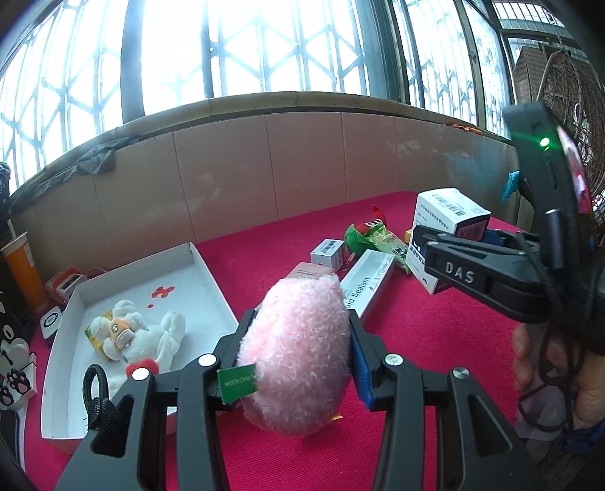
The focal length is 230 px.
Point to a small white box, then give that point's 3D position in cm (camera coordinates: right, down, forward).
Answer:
[327, 251], at (3.7, -0.4, 31.8)

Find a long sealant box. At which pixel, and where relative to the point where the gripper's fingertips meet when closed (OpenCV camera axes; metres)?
(369, 281), offset (0.079, -0.003, 0.127)

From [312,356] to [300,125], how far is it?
0.522m

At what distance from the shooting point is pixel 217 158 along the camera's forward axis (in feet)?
1.417

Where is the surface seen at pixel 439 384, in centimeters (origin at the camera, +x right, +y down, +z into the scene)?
(5.0, 4.6, 6.3)

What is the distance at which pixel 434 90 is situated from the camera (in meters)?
0.873

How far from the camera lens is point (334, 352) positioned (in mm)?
83

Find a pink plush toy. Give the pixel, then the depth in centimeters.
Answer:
[295, 351], 7.6 centimeters

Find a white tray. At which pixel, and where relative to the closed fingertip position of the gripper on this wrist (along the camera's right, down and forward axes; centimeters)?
(206, 270), offset (-12.6, -1.3, 16.5)

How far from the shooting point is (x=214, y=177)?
0.444 meters

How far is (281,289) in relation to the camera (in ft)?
0.340

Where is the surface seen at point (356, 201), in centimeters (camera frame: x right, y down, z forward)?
(15.4, -14.6, 62.0)

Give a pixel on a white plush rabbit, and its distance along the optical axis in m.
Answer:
(140, 336), 0.174 m

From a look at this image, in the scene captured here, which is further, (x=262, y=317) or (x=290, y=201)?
(x=290, y=201)

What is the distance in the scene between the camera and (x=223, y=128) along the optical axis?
412mm

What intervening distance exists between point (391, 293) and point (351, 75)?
854 millimetres

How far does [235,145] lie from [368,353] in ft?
1.557

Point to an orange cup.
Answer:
(21, 264)

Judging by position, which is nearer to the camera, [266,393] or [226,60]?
[266,393]

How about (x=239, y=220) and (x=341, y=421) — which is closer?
(x=341, y=421)

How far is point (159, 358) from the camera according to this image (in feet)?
0.555

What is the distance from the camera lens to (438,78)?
0.854 m

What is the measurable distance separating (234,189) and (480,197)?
50.17 inches
